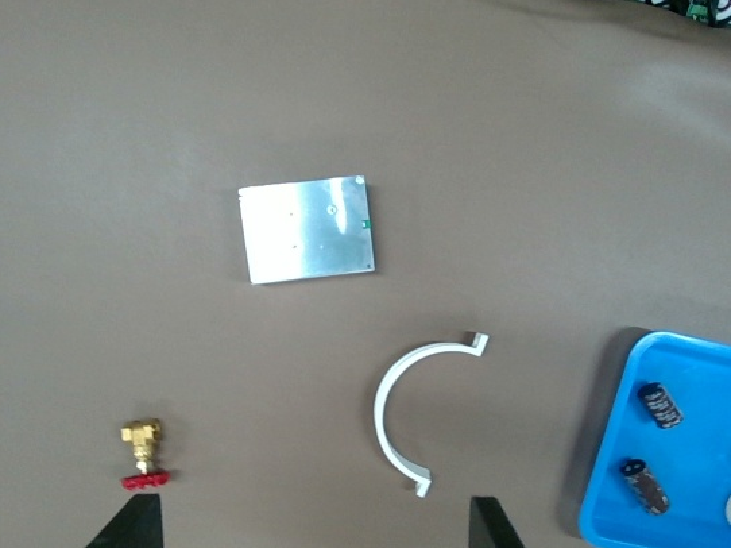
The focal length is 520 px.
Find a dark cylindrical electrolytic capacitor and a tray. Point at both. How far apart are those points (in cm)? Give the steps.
Dark cylindrical electrolytic capacitor: at (642, 482), depth ~ 59.8 cm
Tray: at (719, 385), depth ~ 61.4 cm
Difference in the image plane ~ 14.9 cm
Depth difference = 61.4 - 59.8 = 1.6 cm
Total distance = sqrt(difference in the image plane**2 + depth difference**2) = sqrt(14.9**2 + 1.6**2) = 15.0 cm
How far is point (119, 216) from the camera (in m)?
0.572
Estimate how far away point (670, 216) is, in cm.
58.9
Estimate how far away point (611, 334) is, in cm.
60.5
